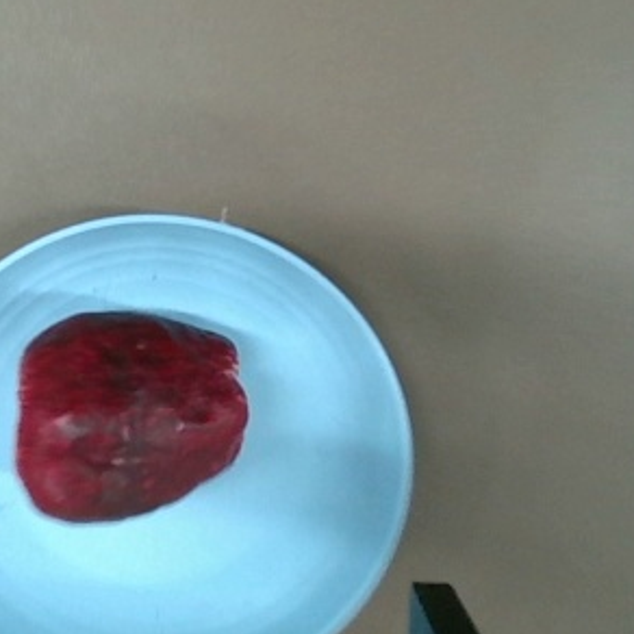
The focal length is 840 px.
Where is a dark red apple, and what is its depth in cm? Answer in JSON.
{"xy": [131, 400], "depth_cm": 27.2}
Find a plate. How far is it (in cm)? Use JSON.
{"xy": [198, 598], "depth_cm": 35.7}
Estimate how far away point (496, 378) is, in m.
0.352
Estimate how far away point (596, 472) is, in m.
0.361
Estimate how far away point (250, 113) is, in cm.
32.9
